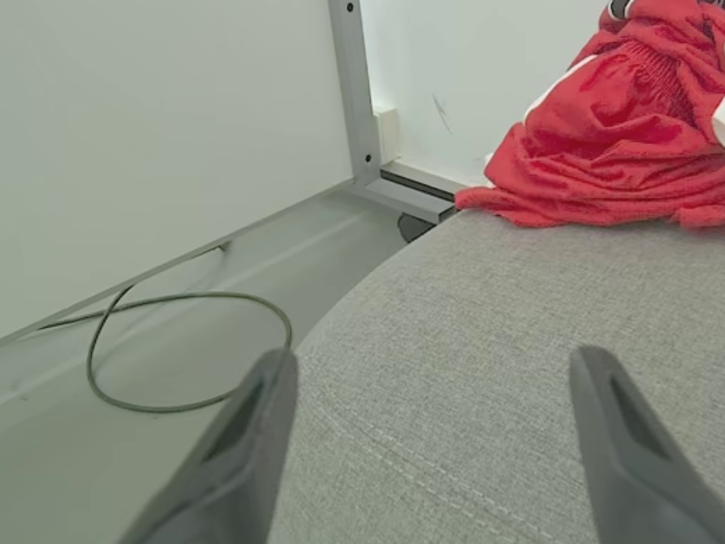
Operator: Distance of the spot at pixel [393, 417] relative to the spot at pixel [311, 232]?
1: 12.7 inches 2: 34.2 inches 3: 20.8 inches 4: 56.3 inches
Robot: 2
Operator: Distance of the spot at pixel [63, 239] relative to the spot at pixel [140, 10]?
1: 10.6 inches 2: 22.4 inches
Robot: 1
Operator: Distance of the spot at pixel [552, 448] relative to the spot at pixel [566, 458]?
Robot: 0.3 inches
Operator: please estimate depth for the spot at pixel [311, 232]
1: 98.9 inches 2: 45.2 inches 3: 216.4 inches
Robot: 2
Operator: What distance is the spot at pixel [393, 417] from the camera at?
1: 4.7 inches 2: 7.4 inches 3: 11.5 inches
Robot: 3
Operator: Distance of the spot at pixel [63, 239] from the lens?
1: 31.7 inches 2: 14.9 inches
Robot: 1
